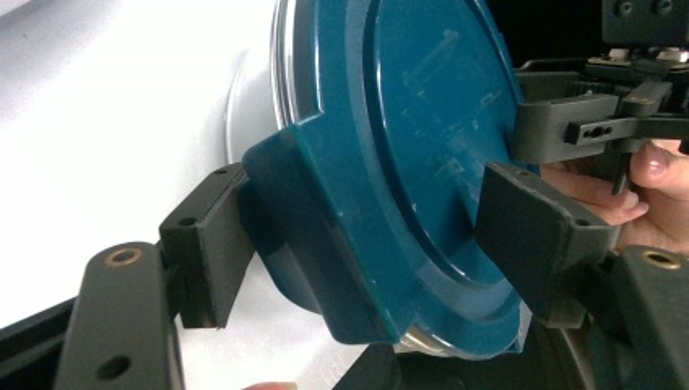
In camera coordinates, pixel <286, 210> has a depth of 7 centimetres.
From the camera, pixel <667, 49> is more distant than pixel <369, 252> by 10 centimetres.
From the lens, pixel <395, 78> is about 9 centimetres away.
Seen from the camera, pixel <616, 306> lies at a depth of 6 centimetres.
